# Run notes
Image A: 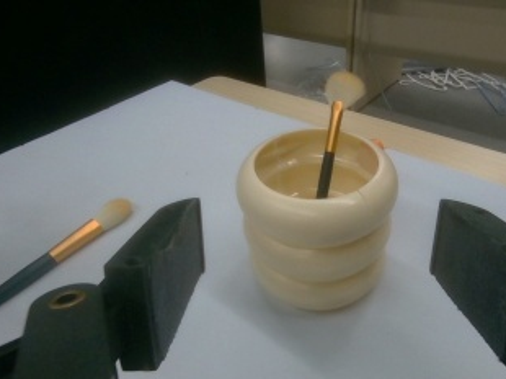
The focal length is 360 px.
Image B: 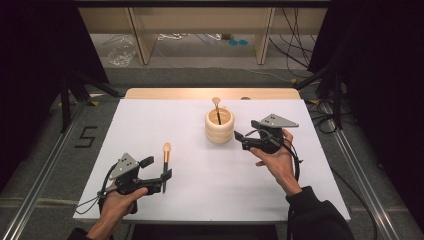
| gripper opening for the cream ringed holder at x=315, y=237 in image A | 97 millimetres |
